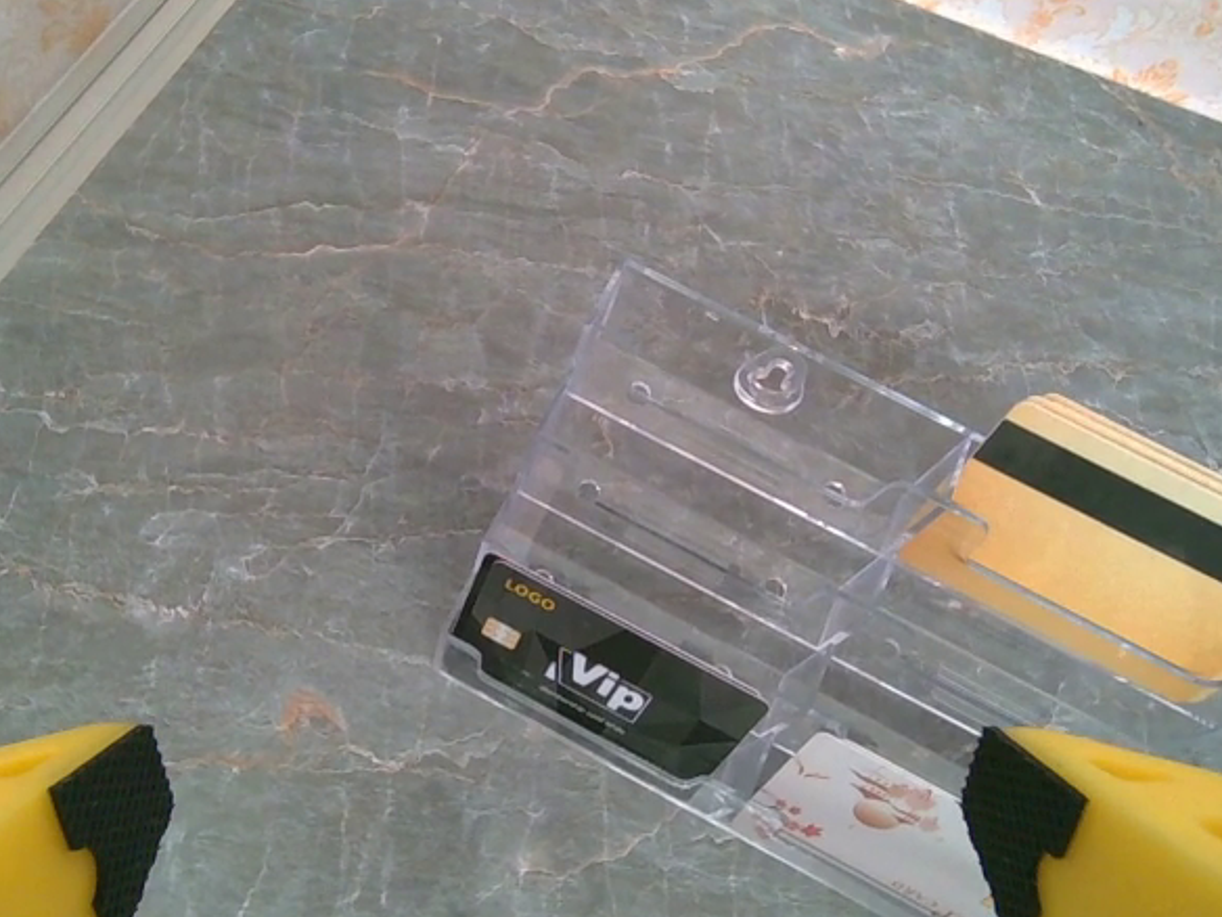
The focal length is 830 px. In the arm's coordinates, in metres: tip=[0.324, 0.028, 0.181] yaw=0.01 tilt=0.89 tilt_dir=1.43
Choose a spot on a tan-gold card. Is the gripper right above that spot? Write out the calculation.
Tan-gold card: at (1087, 553)
Spot straight below the gripper: (472, 807)
Error right in the image: about 0.146 m
Error up in the image: about 0.056 m
Image right, in the arm's axes = (cos(yaw), sin(yaw)) = (cos(0.01), sin(0.01)) = (1.000, 0.010)
Image up, in the arm's axes = (-sin(yaw), cos(yaw)) = (-0.010, 1.000)
Move = error right * image right + error up * image up = 0.146 * (1.000, 0.010) + 0.056 * (-0.010, 1.000) = (0.145, 0.057) m
Goal = tip + move = (0.324, 0.028) + (0.145, 0.057) = (0.469, 0.085) m
Distance to move = sqrt(0.145^2 + 0.057^2) = 0.156 m
Lined up (within 0.02 m)? 0.156 >= 0.02, so no
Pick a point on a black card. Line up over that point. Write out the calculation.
Black card: at (605, 673)
Spot straight below the gripper: (472, 807)
Error right in the image: about 0.035 m
Error up in the image: about 0.036 m
Image right, in the arm's axes = (cos(yaw), sin(yaw)) = (cos(0.01), sin(0.01)) = (1.000, 0.010)
Image up, in the arm's axes = (-sin(yaw), cos(yaw)) = (-0.010, 1.000)
Move = error right * image right + error up * image up = 0.035 * (1.000, 0.010) + 0.036 * (-0.010, 1.000) = (0.035, 0.036) m
Goal = tip + move = (0.324, 0.028) + (0.035, 0.036) = (0.359, 0.064) m
Distance to move = sqrt(0.035^2 + 0.036^2) = 0.050 m
Lined up before moving (within 0.02 m)? 0.050 >= 0.02, so no
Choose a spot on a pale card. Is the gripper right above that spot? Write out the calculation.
Pale card: at (867, 813)
Spot straight below the gripper: (472, 807)
Error right in the image: about 0.109 m
Error up in the image: about -0.003 m
Image right, in the arm's axes = (cos(yaw), sin(yaw)) = (cos(0.01), sin(0.01)) = (1.000, 0.010)
Image up, in the arm's axes = (-sin(yaw), cos(yaw)) = (-0.010, 1.000)
Move = error right * image right + error up * image up = 0.109 * (1.000, 0.010) + (-0.003) * (-0.010, 1.000) = (0.109, -0.002) m
Goal = tip + move = (0.324, 0.028) + (0.109, -0.002) = (0.433, 0.026) m
Distance to move = sqrt(0.109^2 + (-0.002)^2) = 0.109 m
Lined up (within 0.02 m)? 0.109 >= 0.02, so no
